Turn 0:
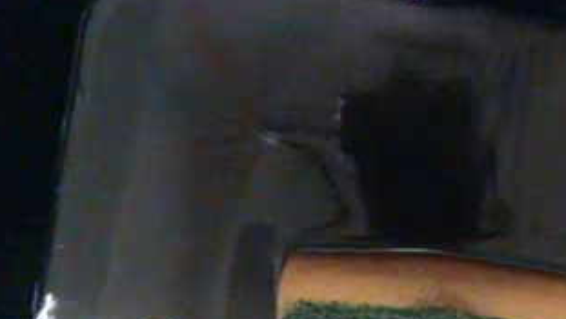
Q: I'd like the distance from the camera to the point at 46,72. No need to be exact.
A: 12 centimetres
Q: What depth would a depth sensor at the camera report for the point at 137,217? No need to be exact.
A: 13 centimetres
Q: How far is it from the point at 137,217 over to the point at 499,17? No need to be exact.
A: 8 centimetres
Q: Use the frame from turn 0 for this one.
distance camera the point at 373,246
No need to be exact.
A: 12 centimetres
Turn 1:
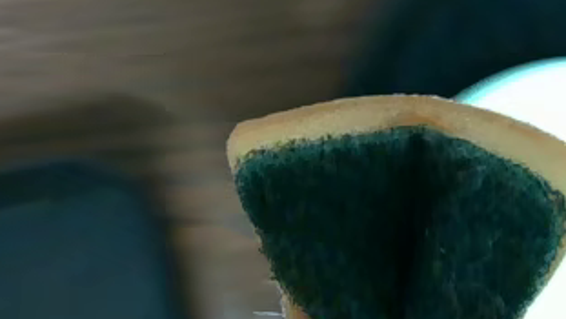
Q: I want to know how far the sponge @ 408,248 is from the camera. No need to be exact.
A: 8 centimetres
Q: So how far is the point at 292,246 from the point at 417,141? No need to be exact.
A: 2 centimetres
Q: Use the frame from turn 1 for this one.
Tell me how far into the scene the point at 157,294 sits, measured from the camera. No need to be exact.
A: 22 centimetres
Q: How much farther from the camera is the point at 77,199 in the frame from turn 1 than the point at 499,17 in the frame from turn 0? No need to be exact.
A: 11 centimetres
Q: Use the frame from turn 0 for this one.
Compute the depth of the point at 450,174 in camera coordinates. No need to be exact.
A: 11 centimetres
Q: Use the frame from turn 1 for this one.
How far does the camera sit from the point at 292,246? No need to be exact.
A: 8 centimetres
